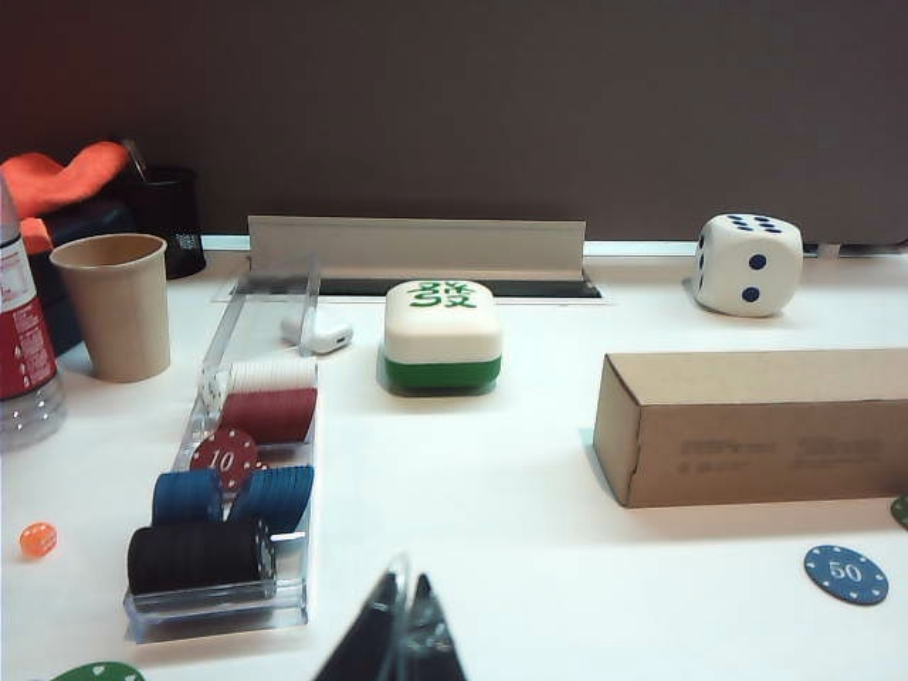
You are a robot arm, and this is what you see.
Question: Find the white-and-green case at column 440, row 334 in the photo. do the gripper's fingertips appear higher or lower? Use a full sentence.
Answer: The gripper's fingertips are lower in the photo.

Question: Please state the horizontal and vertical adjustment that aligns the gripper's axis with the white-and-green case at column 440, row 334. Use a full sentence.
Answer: It's 0.5 in to the left and 5.2 in down in the gripper's frame.

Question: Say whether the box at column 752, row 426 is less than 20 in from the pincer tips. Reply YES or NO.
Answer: YES

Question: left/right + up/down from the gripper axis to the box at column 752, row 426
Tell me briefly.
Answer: It's 6.4 in to the right and 5.2 in down.

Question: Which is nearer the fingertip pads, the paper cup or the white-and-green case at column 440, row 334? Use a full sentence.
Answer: Checking the paper cup against the white-and-green case, the one nearer my gripper is the white-and-green case.

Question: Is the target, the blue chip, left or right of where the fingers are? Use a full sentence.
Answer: Relative to my fingers, the blue chip is on my right.

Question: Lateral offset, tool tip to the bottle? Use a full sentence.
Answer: In the left-right direction, the bottle is displaced from the claw by 10.1 in to the left.

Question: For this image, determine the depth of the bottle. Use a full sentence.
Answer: From where the picture was taken, the bottle is about 15.1 in away.

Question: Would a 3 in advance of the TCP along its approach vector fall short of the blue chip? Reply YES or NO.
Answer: YES

